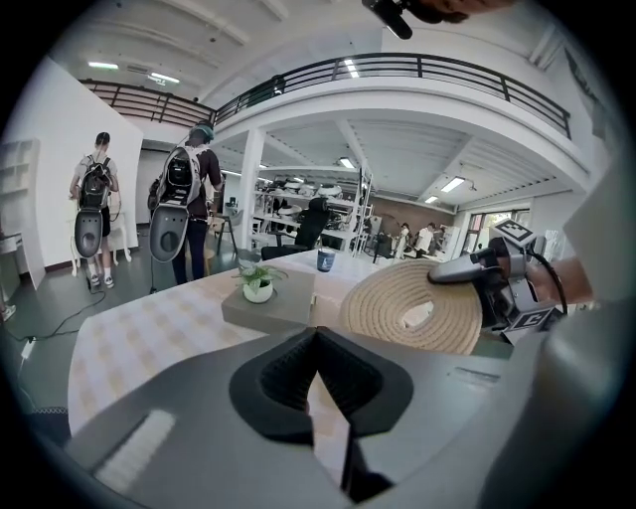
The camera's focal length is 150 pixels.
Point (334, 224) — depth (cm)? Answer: about 214.8 cm
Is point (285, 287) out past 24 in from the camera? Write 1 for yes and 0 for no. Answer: 0
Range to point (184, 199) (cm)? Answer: about 92.3 cm
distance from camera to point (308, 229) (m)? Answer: about 1.717 m
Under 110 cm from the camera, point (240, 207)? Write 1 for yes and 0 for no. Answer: 0
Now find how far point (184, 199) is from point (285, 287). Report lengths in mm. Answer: about 1233 mm
